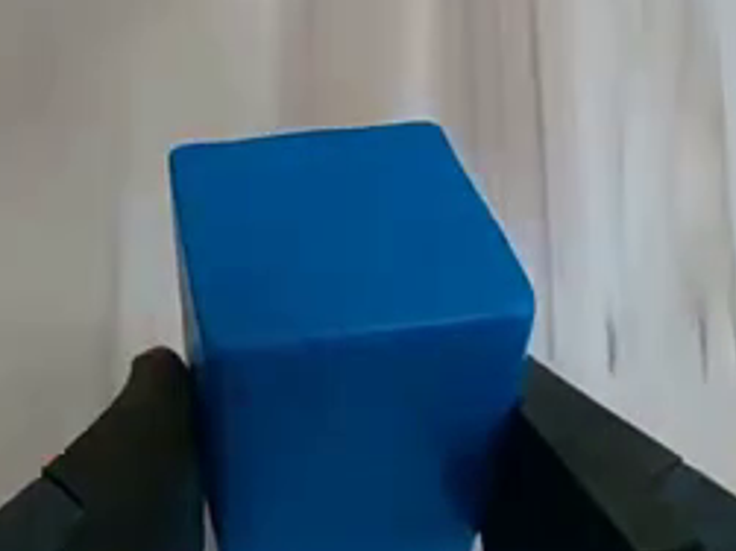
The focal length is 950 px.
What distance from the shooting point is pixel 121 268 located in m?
0.257

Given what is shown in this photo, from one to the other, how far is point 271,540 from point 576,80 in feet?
0.722

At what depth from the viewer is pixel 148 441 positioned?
0.264ft

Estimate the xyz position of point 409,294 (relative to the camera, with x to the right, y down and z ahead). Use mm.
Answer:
(3, 2, 84)

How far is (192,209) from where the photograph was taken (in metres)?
0.091

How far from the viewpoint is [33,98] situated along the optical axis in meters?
0.258

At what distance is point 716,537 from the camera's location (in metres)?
0.071

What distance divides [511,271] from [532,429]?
0.014m

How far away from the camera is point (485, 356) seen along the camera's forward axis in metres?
0.086

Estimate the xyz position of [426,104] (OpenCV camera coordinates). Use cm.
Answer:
(1.6, -4.9, 27.9)

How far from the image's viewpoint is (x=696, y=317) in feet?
0.935

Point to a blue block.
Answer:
(350, 364)

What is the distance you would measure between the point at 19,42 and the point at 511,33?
0.470 ft

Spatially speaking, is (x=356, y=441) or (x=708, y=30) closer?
(x=356, y=441)

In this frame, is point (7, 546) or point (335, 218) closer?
point (7, 546)

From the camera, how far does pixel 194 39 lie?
0.269 meters

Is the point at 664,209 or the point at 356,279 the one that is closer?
the point at 356,279

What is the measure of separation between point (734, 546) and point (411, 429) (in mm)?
29
